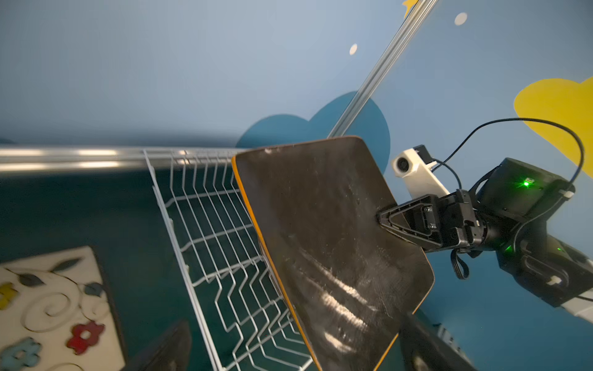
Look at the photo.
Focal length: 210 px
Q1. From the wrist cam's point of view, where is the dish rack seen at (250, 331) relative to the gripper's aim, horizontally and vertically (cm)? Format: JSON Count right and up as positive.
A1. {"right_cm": -7.8, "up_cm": -29.9}

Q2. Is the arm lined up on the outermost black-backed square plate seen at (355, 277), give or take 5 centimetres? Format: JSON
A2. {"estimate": false}

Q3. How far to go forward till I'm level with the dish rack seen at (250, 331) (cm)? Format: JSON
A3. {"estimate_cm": 19.8}

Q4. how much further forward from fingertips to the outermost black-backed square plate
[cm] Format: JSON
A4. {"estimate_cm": 9.4}

